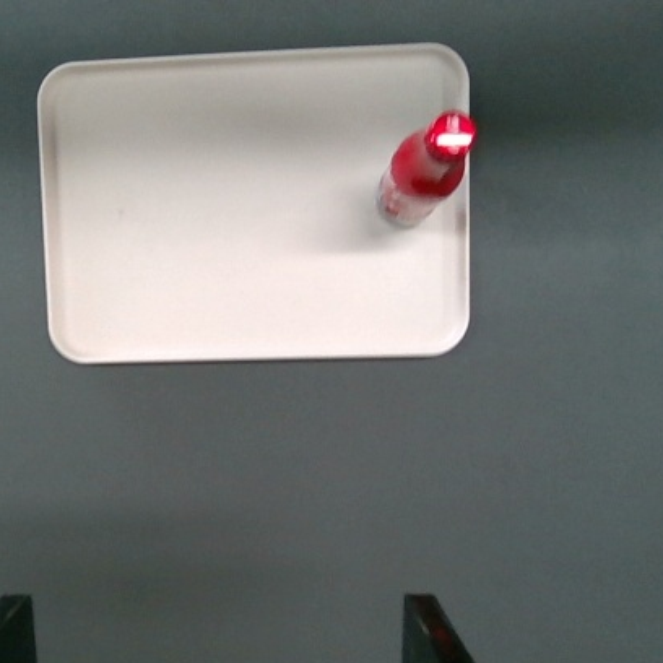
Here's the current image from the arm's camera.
Up or down, and how much, to bring the fingers in line with the bottle at 421,169 in the wrist camera picture (centimetres)? Round it.
Up: 16cm
Forward gap along the gripper's axis between gripper tips and the bottle at 421,169 (centimetres)? Round it.
28cm
The gripper must shift which way to line up with the bottle at 421,169, left or right?
Right
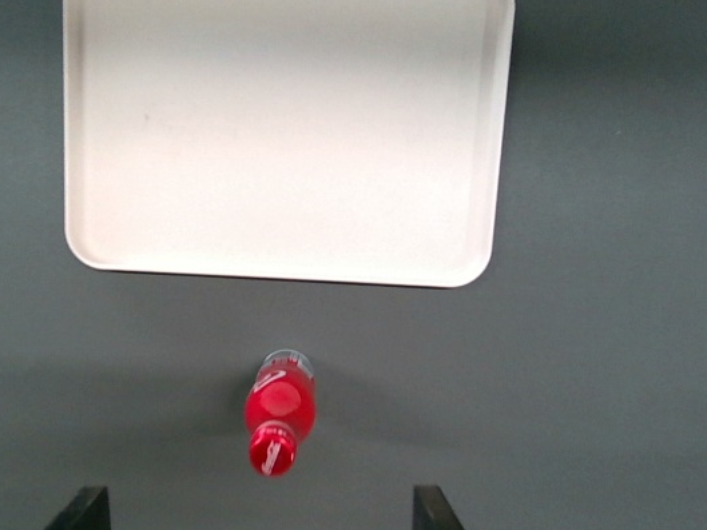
Forward gap along the gripper's axis between gripper tips and the bottle at 282,414 (centimetres)? Round it.
18cm
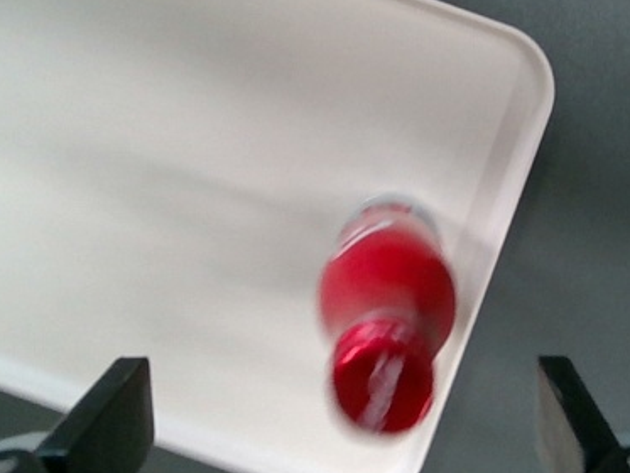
Forward gap along the gripper's axis between gripper tips and the bottle at 385,315 (centimetres)? Round it.
6cm
